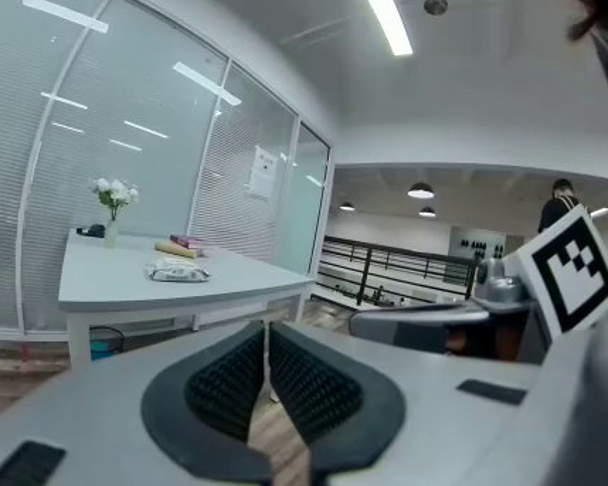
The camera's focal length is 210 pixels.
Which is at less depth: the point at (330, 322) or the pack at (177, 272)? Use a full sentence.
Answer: In the depth comparison of the point at (330, 322) and the pack at (177, 272), the closer one is the pack at (177, 272).
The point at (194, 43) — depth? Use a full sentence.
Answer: The point at (194, 43) has a depth from the camera of 1.14 metres.
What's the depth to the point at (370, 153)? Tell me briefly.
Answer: The scene depth at the point at (370, 153) is 3.04 metres.
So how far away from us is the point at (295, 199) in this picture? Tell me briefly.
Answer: The point at (295, 199) sits 2.68 metres from the camera.
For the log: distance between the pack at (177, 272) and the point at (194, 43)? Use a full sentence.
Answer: The 3D distance between the pack at (177, 272) and the point at (194, 43) comes to 1.85 metres.
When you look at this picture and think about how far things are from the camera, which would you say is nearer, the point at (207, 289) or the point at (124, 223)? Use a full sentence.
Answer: Looking at the point at (207, 289) and the point at (124, 223), the camera sits closer to the point at (207, 289).
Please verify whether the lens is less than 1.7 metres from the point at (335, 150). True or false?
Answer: False.
